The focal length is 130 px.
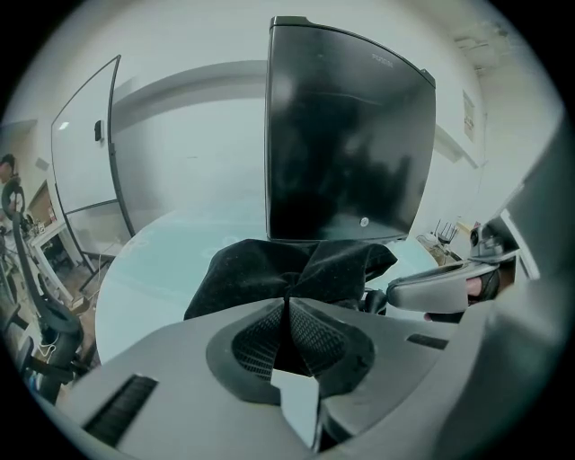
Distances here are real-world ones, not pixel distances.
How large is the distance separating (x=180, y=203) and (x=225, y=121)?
61.3 cm

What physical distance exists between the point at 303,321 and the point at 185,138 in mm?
1024

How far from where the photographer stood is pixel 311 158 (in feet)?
0.682

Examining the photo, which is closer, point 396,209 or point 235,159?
point 396,209

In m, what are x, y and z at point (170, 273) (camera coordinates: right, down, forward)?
(-0.234, 0.086, 0.214)

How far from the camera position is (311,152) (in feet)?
0.665

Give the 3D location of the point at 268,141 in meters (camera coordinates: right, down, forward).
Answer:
(-0.031, -0.145, 0.195)

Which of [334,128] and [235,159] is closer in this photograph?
[334,128]

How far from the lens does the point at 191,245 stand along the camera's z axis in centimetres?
29.7

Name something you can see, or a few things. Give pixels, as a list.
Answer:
- bag (269, 266)

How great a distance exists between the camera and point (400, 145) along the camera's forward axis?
0.644 ft

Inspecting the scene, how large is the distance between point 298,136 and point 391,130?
0.182 meters

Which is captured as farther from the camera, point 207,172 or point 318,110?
point 207,172

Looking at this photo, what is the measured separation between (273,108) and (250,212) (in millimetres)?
362

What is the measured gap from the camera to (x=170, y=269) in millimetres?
223

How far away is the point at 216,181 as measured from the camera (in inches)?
29.95

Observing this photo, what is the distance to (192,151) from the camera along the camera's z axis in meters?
0.653

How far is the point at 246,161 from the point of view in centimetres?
73.2
